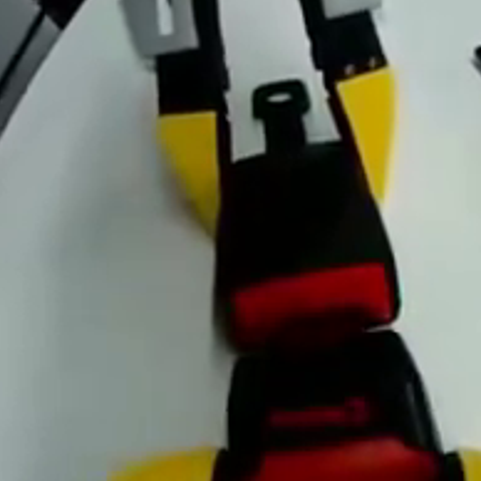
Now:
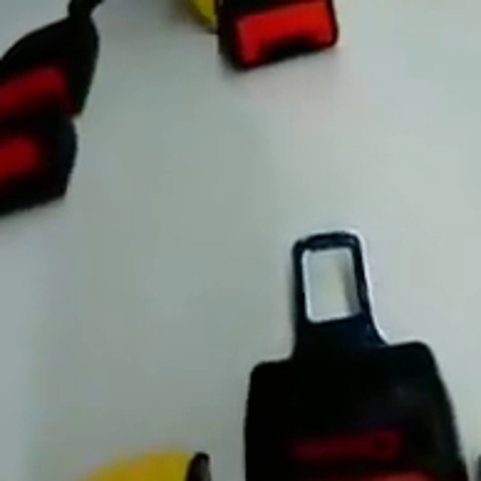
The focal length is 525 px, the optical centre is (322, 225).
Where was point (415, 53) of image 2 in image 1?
out of view
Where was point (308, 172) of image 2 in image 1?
out of view
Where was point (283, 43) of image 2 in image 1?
out of view
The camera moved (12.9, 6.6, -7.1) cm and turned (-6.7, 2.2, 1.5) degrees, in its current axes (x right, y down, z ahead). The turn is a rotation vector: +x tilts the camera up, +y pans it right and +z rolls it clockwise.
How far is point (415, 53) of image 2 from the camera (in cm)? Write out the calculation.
Same point in image 1: out of view, so can't triangulate
Depth by eye: about 22.9 cm
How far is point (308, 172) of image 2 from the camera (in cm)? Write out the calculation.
Same point in image 1: out of view, so can't triangulate
Depth by eye: about 19.1 cm
